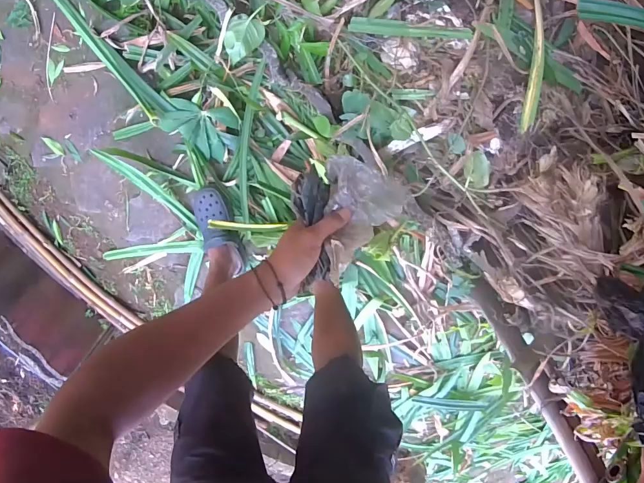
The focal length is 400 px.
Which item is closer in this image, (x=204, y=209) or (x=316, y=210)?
(x=316, y=210)

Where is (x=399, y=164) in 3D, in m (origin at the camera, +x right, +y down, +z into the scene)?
(0.179, -0.179, 0.898)

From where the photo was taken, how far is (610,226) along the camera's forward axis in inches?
25.59

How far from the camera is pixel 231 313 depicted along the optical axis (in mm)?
401

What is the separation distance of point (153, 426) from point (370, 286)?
1106mm

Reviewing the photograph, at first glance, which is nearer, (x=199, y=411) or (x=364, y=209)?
(x=364, y=209)

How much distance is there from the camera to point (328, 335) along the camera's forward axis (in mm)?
860

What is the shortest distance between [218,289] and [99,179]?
899 millimetres

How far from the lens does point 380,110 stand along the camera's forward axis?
753mm

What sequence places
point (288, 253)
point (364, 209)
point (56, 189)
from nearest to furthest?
point (288, 253) < point (364, 209) < point (56, 189)

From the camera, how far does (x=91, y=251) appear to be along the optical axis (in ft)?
3.913

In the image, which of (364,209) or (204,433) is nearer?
(364,209)

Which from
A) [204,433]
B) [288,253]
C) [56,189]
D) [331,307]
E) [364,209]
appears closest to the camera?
[288,253]

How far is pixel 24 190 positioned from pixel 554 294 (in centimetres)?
161.1

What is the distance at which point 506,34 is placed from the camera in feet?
2.185

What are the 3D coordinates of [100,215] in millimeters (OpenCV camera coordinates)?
(-711, -80, 1130)

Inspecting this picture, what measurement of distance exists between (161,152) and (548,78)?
1002mm

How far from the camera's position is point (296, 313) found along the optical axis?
1261 millimetres

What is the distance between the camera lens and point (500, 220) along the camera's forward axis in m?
0.885

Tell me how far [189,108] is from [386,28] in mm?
535

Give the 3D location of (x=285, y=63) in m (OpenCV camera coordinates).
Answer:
(-0.081, -0.380, 0.787)

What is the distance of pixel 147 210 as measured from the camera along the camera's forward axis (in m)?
1.122

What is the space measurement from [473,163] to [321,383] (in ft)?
1.906
